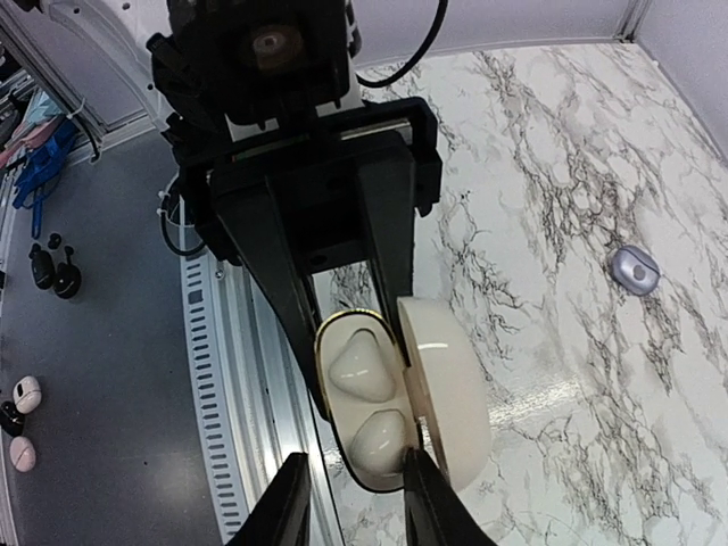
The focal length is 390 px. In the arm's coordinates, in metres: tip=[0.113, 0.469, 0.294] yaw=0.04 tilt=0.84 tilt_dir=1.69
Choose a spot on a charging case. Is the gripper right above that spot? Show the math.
Charging case: at (393, 398)
Spot straight below the gripper: (359, 469)
Gap right in the picture ≈ 0.009 m
Gap up in the picture ≈ 0.019 m
Picture right, in the arm's axes = (cos(yaw), sin(yaw)) = (cos(0.04), sin(0.04)) = (0.999, 0.040)
Picture up, in the arm's axes = (-sin(yaw), cos(yaw)) = (-0.040, 0.999)
Move = gap right × picture right + gap up × picture up = 0.009 × (0.999, 0.040) + 0.019 × (-0.040, 0.999) = (0.008, 0.019) m
Target = tip + move = (0.113, 0.469) + (0.008, 0.019) = (0.121, 0.488) m
Distance to move = √(0.008² + 0.019²) = 0.021 m
Lined up (within 0.02 m)? 0.021 ≥ 0.02, so no
